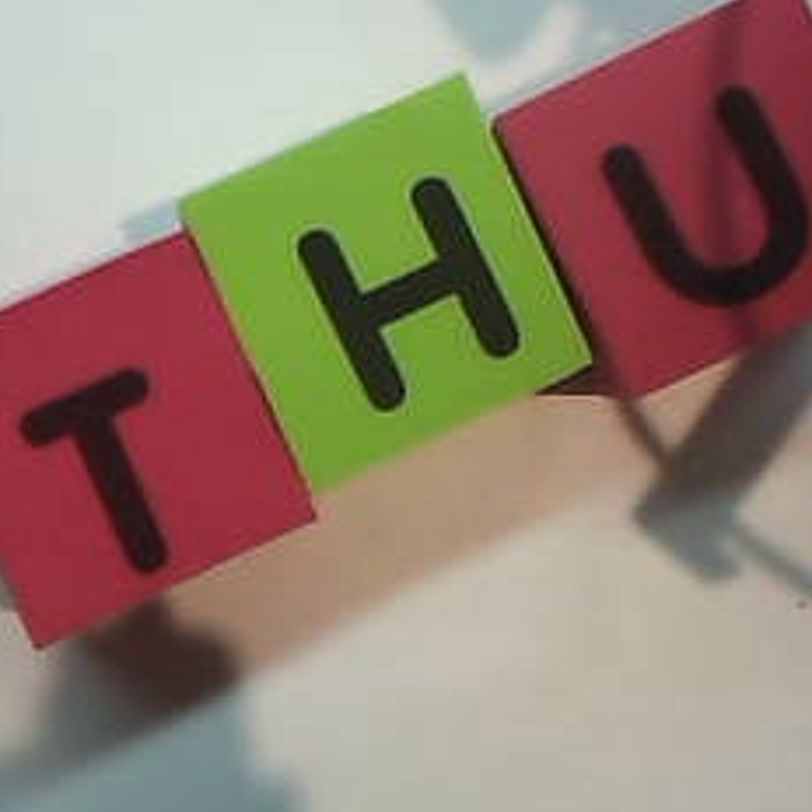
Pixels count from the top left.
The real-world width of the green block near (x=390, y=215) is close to 5 centimeters.
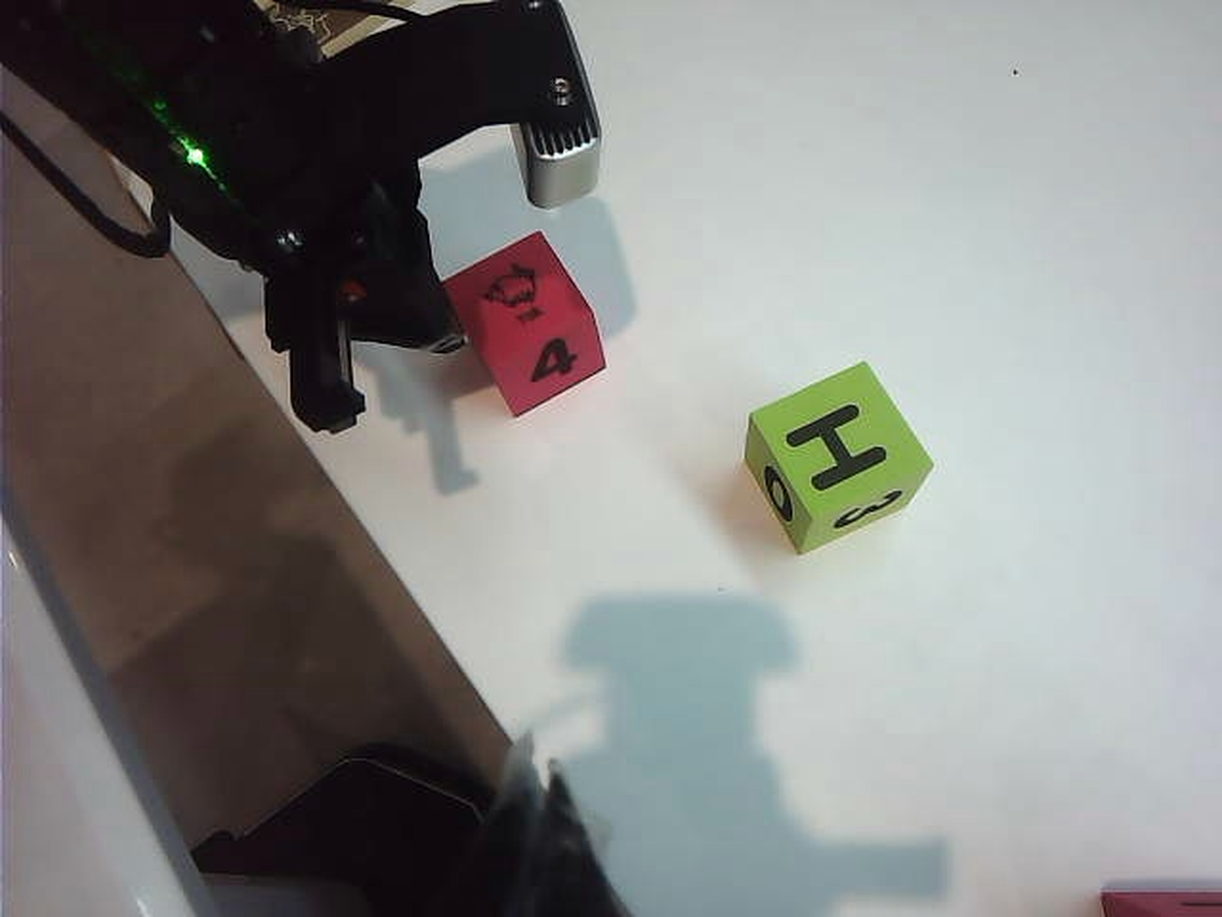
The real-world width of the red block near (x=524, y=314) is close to 5 centimeters.
